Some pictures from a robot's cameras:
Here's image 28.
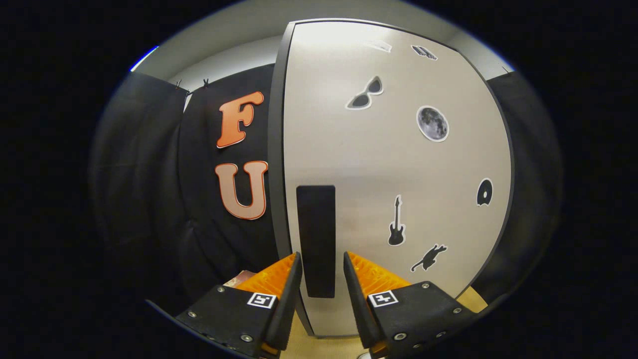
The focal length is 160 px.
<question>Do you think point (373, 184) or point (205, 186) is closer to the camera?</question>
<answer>point (373, 184)</answer>
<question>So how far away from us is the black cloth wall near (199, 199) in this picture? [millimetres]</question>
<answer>about 718mm</answer>
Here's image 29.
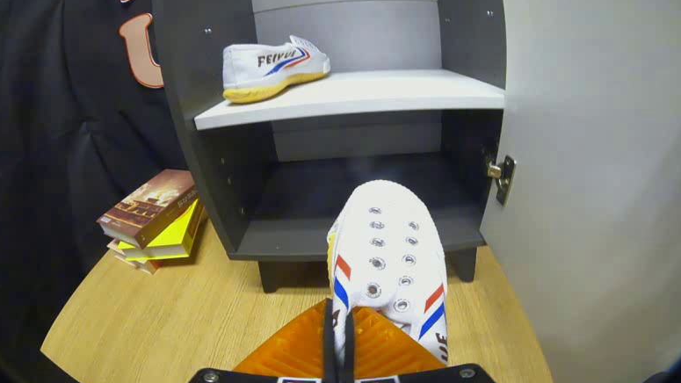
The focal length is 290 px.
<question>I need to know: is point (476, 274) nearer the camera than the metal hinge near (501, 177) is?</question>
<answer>no</answer>
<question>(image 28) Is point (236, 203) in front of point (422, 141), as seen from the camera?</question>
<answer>no</answer>
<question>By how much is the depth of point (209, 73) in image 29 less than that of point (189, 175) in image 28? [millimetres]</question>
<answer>399mm</answer>
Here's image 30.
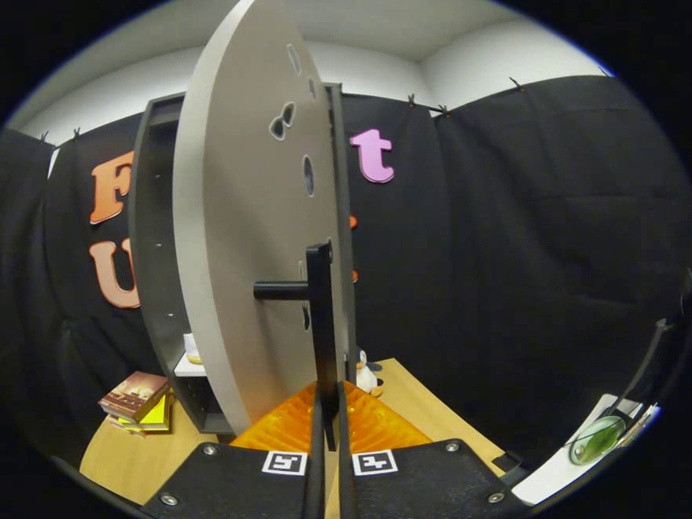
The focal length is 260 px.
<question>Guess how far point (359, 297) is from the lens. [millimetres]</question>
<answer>about 1014mm</answer>
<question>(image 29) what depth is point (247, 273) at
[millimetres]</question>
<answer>about 458mm</answer>
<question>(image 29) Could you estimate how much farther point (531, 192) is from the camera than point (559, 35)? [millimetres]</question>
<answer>about 86mm</answer>
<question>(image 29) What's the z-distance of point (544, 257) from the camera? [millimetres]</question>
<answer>about 197mm</answer>
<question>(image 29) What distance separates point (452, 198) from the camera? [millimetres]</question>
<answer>about 399mm</answer>
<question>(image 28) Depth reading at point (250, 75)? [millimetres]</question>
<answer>about 632mm</answer>
